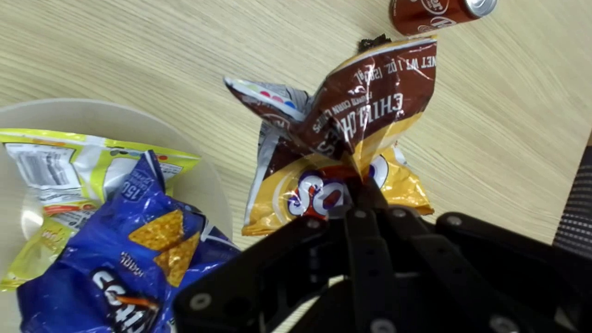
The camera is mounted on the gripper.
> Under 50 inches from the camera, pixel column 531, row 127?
Yes
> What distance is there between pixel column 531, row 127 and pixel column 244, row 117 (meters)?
Between pixel column 531, row 127 and pixel column 244, row 117, the distance is 0.520 meters.
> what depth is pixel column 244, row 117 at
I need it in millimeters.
The range from the camera to pixel column 244, row 117 is 351 millimeters.
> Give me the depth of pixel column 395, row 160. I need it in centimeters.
Seen from the camera, pixel column 395, row 160 lies at a depth of 17.2 centimeters.
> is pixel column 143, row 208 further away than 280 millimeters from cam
No
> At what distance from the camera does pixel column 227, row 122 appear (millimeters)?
Pixel column 227, row 122 has a depth from the camera of 345 millimeters.
